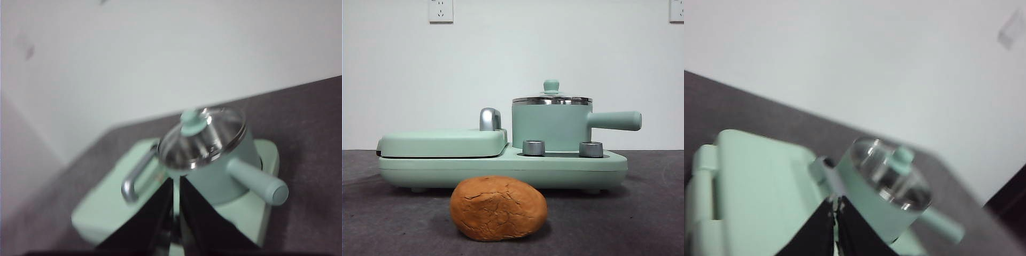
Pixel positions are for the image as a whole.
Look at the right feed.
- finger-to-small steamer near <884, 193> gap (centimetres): 31
